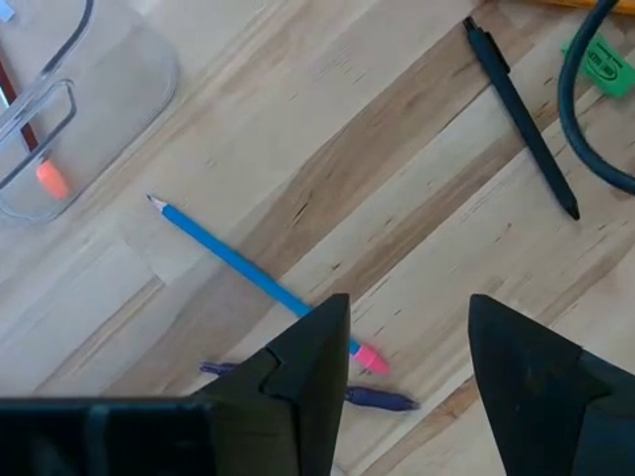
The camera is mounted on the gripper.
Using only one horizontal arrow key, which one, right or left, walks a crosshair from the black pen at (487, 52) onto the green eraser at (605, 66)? right
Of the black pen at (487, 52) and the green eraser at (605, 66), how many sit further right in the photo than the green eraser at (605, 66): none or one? none
